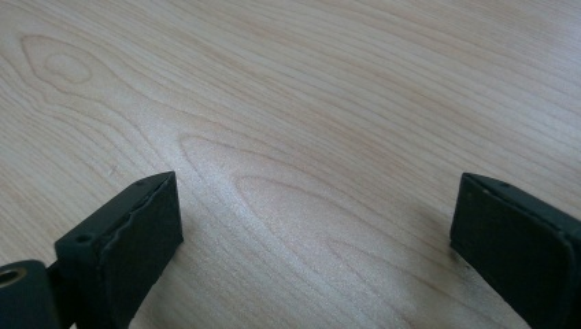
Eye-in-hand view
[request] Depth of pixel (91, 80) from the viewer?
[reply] That's 125 mm.
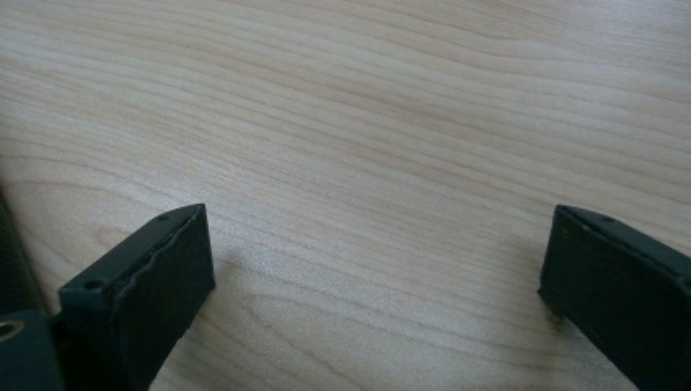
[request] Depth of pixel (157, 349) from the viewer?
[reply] That's 64 mm.
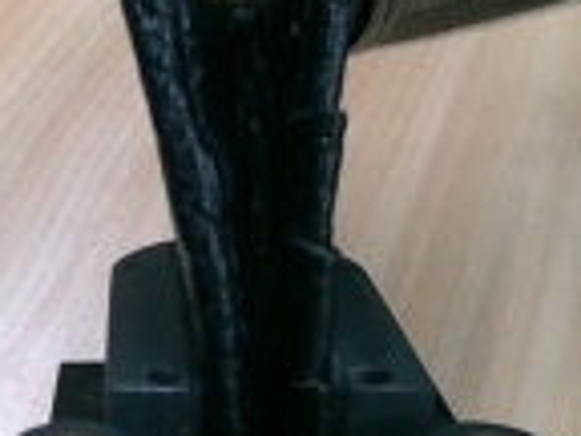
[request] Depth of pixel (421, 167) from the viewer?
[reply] That's 341 mm.
